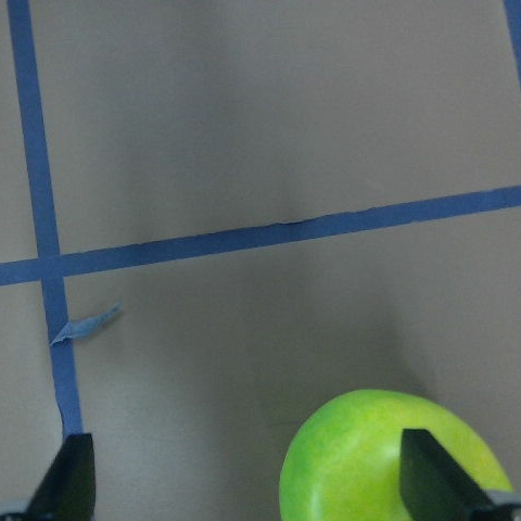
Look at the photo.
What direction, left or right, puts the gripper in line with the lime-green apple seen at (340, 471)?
Right
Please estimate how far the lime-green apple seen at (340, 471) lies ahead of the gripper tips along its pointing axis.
Around 1.0 cm
